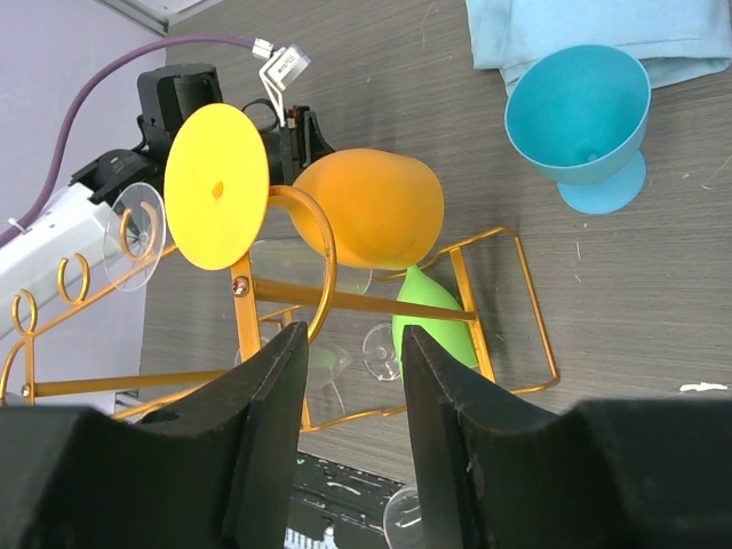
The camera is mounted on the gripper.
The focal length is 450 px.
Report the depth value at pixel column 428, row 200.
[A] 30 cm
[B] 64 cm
[A] 30 cm

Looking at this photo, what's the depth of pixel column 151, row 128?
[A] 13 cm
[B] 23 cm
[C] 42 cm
[C] 42 cm

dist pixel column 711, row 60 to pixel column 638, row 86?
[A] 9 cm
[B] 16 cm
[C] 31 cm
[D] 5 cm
[B] 16 cm

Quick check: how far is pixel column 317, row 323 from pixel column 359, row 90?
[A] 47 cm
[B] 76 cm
[A] 47 cm

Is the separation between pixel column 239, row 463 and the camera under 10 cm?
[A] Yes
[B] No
[A] Yes

